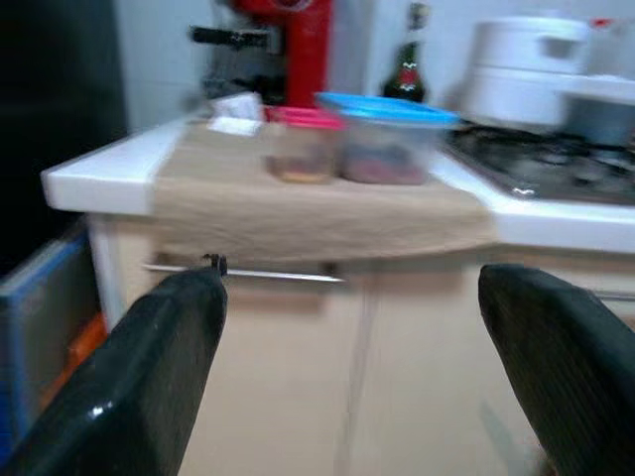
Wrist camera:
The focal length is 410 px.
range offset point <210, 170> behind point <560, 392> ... 368 mm
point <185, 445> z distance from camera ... 77 mm
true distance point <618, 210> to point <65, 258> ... 584 mm
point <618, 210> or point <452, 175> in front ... point <618, 210>
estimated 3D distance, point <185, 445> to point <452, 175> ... 487 mm
